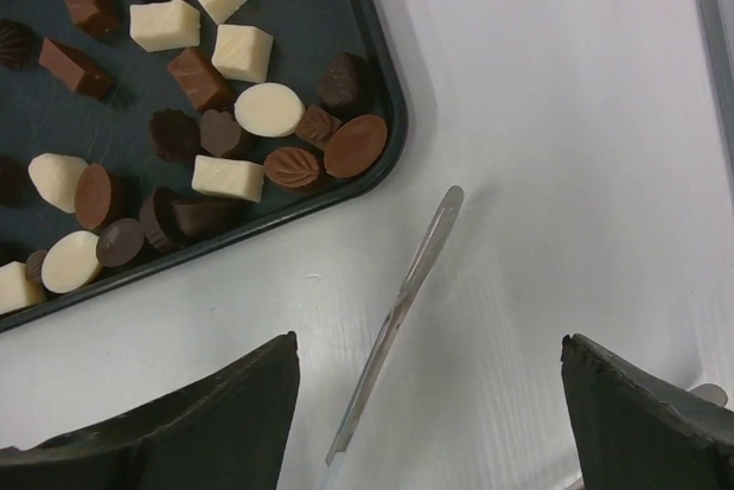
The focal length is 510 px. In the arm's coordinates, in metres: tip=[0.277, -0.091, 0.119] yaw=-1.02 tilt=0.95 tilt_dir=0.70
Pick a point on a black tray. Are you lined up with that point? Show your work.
Black tray: at (39, 119)
Going straight down, the gripper lands at: (476, 329)
Offset right in the image ≈ -0.272 m
Offset up in the image ≈ 0.128 m
Image right, in the arm's axes = (cos(yaw), sin(yaw)) = (cos(-1.02), sin(-1.02)) = (0.523, -0.852)
Image up, in the arm's axes = (-sin(yaw), cos(yaw)) = (0.852, 0.523)
Move = offset right × image right + offset up × image up = -0.272 × (0.523, -0.852) + 0.128 × (0.852, 0.523) = (-0.033, 0.299) m
Target = tip + move = (0.277, -0.091) + (-0.033, 0.299) = (0.244, 0.208) m
Length of the move = √((-0.033)² + 0.299²) = 0.301 m
Lined up (within 0.02 m)? 0.301 ≥ 0.02, so no
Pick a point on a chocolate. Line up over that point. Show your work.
Chocolate: at (64, 59)
Going straight down, the gripper lands at: (476, 329)
Offset right in the image ≈ -0.231 m
Offset up in the image ≈ 0.151 m
Image right, in the arm's axes = (cos(yaw), sin(yaw)) = (cos(-1.02), sin(-1.02)) = (0.523, -0.852)
Image up, in the arm's axes = (-sin(yaw), cos(yaw)) = (0.852, 0.523)
Move = offset right × image right + offset up × image up = -0.231 × (0.523, -0.852) + 0.151 × (0.852, 0.523) = (0.008, 0.276) m
Target = tip + move = (0.277, -0.091) + (0.008, 0.276) = (0.285, 0.185) m
Length of the move = √(0.008² + 0.276²) = 0.276 m
Lined up already (within 0.02 m)? 0.276 ≥ 0.02, so no
